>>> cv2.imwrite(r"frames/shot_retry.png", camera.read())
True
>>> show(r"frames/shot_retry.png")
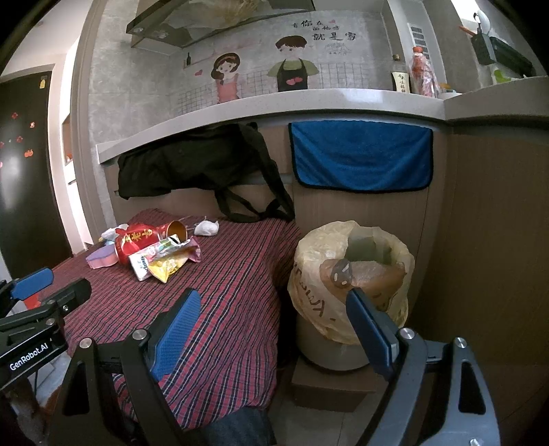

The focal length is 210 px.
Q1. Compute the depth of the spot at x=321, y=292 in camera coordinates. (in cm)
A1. 32.0

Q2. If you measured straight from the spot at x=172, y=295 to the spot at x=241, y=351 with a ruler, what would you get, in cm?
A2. 14.5

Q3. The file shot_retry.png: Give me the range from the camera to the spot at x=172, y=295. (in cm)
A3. 31.0

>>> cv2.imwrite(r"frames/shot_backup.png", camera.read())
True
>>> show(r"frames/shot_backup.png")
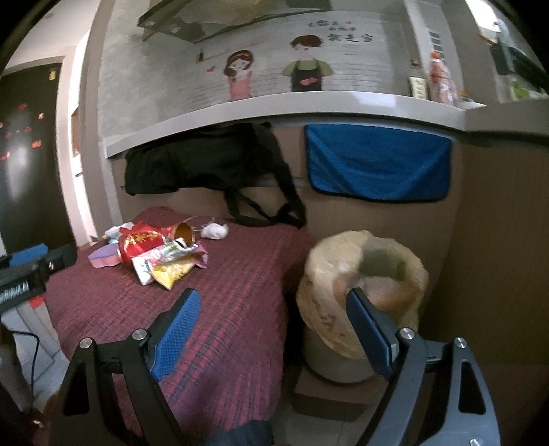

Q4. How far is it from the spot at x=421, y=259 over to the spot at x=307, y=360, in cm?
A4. 39.4

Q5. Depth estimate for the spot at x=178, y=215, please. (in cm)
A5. 68.3

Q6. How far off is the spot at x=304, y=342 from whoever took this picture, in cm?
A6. 42.6

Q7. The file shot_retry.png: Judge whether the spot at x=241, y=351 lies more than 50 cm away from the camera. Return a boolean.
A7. False

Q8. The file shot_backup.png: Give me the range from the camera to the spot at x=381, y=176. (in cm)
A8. 42.4

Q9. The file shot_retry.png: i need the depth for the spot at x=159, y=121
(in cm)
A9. 107.5

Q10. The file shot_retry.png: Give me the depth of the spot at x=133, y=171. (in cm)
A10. 66.1

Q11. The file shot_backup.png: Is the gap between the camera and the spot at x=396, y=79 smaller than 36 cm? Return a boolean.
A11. False

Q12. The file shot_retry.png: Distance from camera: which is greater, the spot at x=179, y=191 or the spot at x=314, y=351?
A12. spot at x=179, y=191

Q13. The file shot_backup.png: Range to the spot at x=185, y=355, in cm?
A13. 20.8

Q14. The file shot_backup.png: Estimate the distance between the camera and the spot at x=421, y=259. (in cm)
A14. 46.6

